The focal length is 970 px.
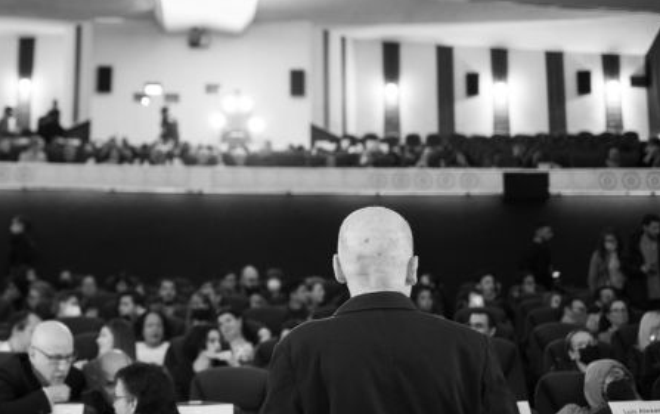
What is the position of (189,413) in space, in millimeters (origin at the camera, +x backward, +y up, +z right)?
(-4387, -920, -629)

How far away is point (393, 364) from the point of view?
7.54ft

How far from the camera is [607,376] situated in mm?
4940

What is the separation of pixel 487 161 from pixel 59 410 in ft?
45.2

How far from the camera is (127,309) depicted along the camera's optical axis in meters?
9.04

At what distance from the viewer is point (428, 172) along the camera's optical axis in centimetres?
1655

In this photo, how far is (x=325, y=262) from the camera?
54.9 feet

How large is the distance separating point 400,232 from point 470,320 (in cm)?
553

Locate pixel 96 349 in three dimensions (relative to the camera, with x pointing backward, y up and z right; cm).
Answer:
(-696, -103, -168)

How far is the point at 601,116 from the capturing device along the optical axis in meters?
24.9

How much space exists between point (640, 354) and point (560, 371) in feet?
3.26

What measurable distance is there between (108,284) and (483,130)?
44.8ft

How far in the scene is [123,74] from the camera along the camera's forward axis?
22825 mm

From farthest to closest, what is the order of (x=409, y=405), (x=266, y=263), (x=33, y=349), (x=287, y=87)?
(x=287, y=87), (x=266, y=263), (x=33, y=349), (x=409, y=405)

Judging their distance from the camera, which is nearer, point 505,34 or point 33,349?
point 33,349

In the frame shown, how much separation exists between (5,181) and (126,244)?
7.57ft

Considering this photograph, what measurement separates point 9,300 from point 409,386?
8.29 m

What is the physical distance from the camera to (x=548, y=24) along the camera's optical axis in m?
23.4

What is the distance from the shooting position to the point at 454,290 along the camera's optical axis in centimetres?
1626

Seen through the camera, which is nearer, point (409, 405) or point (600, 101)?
point (409, 405)

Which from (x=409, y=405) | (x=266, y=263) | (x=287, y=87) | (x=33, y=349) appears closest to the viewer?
(x=409, y=405)

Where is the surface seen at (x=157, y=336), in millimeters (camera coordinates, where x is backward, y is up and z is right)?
(-7117, -948, -1264)
